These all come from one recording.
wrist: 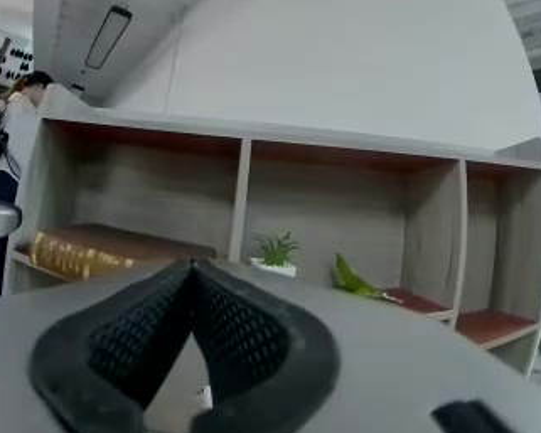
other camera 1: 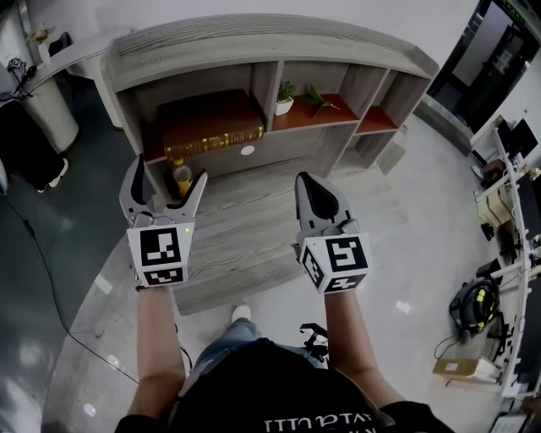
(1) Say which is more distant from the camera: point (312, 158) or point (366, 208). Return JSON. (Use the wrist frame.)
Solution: {"result": "point (366, 208)"}
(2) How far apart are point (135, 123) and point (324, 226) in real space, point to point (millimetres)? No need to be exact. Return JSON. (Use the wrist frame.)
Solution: {"result_mm": 333}
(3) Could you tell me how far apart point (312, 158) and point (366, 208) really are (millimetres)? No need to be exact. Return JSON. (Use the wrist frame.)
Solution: {"result_mm": 144}
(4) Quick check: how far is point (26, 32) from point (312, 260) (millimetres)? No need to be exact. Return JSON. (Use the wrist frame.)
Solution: {"result_mm": 5864}
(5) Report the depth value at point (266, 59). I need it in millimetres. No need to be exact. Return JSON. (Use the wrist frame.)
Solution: {"result_mm": 995}
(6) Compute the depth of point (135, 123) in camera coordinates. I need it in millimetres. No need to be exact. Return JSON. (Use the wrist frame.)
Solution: {"result_mm": 272}
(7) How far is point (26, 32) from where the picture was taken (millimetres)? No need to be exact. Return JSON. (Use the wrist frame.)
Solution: {"result_mm": 2410}
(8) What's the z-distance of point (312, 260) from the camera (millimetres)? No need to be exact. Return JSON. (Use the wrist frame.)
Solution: {"result_mm": 441}
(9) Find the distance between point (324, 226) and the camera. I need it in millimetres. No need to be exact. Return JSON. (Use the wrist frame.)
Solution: {"result_mm": 443}
